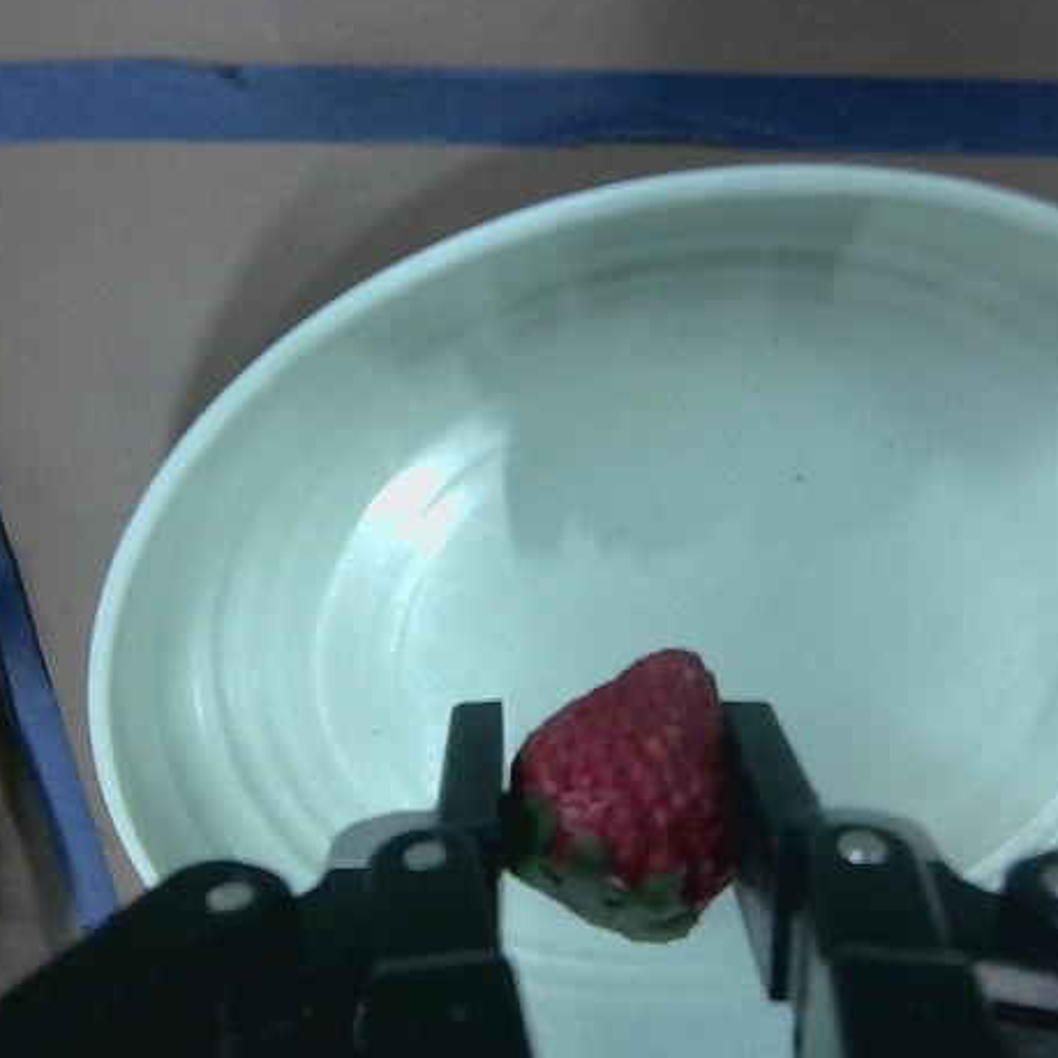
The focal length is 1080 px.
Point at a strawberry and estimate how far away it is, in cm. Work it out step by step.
Pixel: (615, 805)
Edge pixels: (607, 682), (626, 937)
Span in pixels = sqrt((626 - 607)^2 + (937 - 682)^2) = 256 px
Real span ≈ 3.2 cm
Distance from the camera = focal length * real span / span in pixels = 1080 * 3.2 / 256 = 13.5 cm
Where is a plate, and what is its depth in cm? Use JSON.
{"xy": [885, 440], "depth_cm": 16.2}
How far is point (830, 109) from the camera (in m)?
0.140
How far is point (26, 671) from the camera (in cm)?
19.2
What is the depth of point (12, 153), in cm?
14.3
